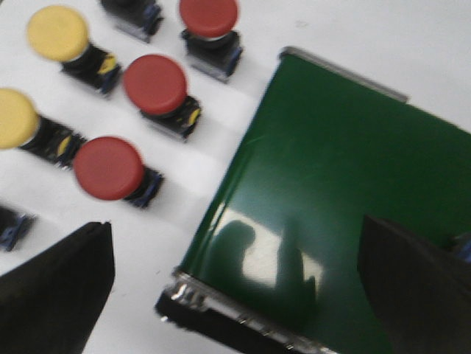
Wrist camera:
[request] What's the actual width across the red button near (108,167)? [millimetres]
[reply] 36 mm.
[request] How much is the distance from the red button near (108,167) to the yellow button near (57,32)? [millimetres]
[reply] 92 mm.
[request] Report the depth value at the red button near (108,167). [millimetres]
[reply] 201 mm.
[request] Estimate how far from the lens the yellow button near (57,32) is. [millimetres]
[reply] 221 mm.
